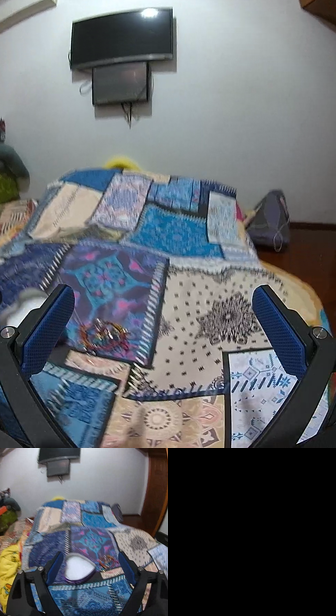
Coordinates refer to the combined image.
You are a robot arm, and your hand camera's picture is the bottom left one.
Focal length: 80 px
The purple heart-shaped jewelry box located at (78, 570) or the patchwork bedspread located at (90, 521), farther from camera?
[a] the purple heart-shaped jewelry box
[b] the patchwork bedspread
b
The spot at pixel (124, 581) or the spot at pixel (83, 476), farther from camera?
[a] the spot at pixel (124, 581)
[b] the spot at pixel (83, 476)
b
The spot at pixel (98, 474) or the spot at pixel (69, 561), farther from camera?
[a] the spot at pixel (69, 561)
[b] the spot at pixel (98, 474)
b
The spot at pixel (88, 575) or the spot at pixel (150, 516), farther from camera?
[a] the spot at pixel (150, 516)
[b] the spot at pixel (88, 575)
a
Check: the spot at pixel (112, 578) nearer than 0.5 m to camera?
[a] No
[b] Yes
b
dist the purple heart-shaped jewelry box located at (78, 570) to the spot at pixel (124, 581)?
[a] 0.15 m
[b] 0.07 m
a
